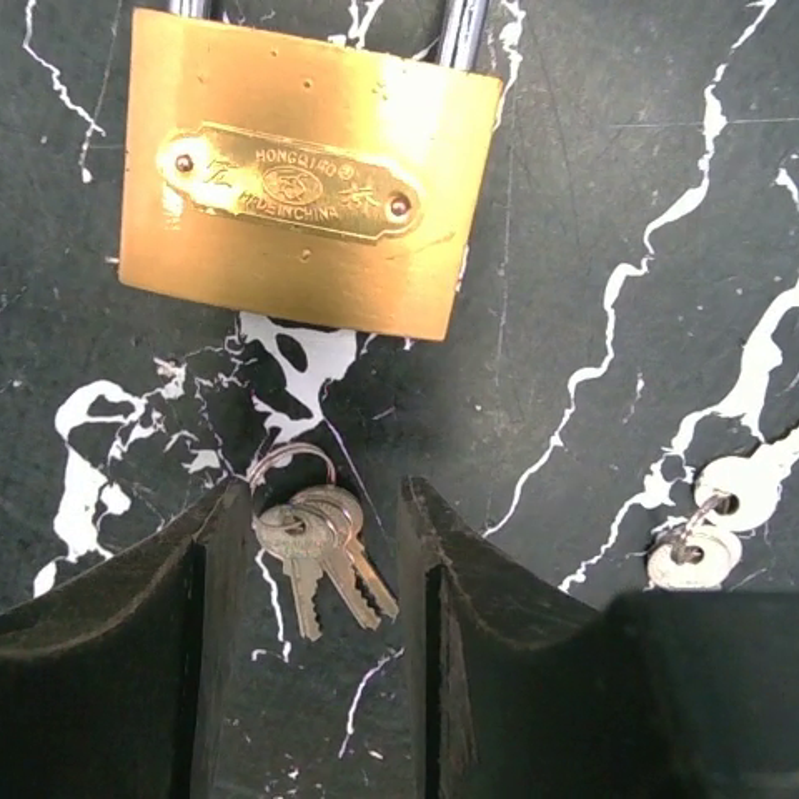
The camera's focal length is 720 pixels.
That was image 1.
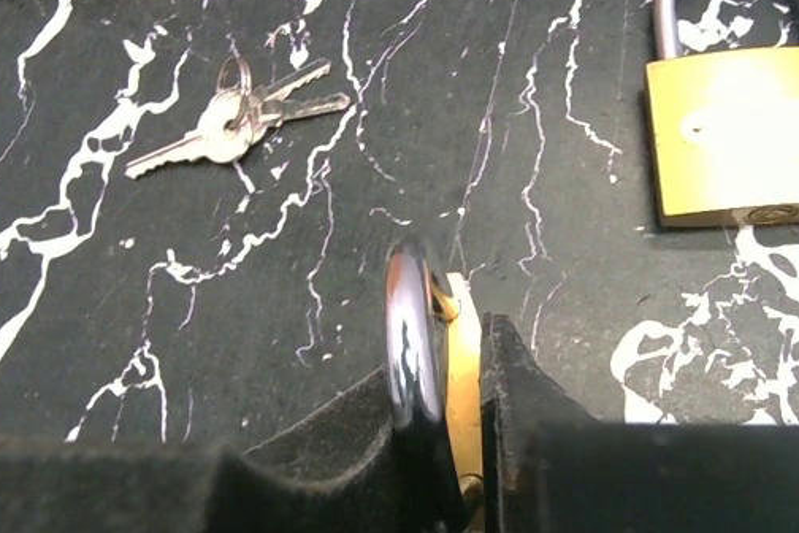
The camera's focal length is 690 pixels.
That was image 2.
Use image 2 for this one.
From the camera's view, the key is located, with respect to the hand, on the left.
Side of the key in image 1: right.
